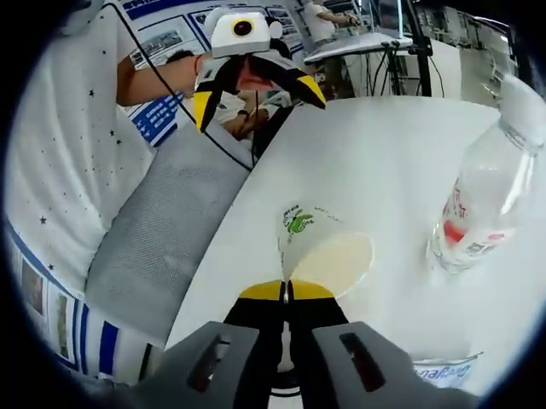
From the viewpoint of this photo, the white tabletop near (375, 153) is 25.0 cm away.
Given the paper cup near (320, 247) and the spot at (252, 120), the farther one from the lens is the spot at (252, 120).
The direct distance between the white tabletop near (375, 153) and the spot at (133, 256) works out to 41.2 cm.
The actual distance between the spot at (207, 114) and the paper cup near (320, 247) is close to 14.9 cm.
